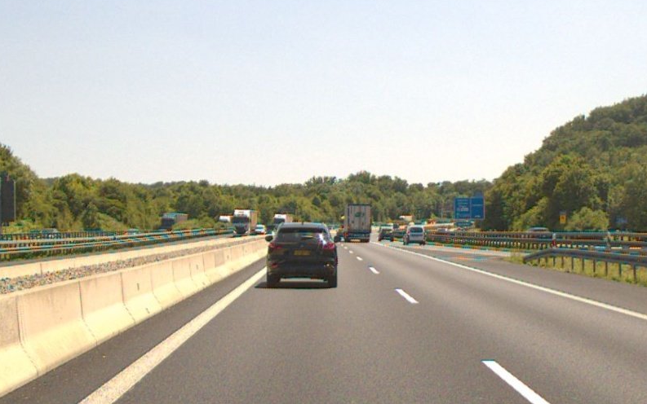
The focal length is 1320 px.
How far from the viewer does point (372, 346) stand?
1682 centimetres

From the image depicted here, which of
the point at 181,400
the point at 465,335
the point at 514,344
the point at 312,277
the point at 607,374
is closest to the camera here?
the point at 181,400

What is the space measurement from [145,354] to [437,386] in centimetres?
437

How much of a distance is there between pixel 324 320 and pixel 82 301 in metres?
5.60

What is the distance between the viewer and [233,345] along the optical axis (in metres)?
17.0

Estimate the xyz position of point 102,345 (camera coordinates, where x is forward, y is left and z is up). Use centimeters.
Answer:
(1684, 282, -175)

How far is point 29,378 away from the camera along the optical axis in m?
12.7

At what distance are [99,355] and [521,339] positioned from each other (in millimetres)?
5969

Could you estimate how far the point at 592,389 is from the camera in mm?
12528

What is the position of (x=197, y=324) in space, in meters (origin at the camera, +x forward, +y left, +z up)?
(20.09, 1.92, -1.79)

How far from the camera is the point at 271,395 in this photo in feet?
39.4

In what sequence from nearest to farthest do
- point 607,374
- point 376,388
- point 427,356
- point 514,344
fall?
point 376,388, point 607,374, point 427,356, point 514,344

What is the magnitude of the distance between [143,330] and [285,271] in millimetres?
12849

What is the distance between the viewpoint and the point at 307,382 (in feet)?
42.4

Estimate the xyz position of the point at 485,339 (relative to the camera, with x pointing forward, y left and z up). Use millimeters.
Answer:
(17976, -2220, -1792)

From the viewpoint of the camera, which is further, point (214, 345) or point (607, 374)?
point (214, 345)

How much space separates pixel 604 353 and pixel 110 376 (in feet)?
20.4

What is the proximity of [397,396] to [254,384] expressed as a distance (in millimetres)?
1590

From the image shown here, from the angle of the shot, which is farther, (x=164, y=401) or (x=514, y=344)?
(x=514, y=344)

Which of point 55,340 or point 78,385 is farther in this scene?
point 55,340

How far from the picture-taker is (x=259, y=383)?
12.8 m

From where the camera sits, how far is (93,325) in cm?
1702

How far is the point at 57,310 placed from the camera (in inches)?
592
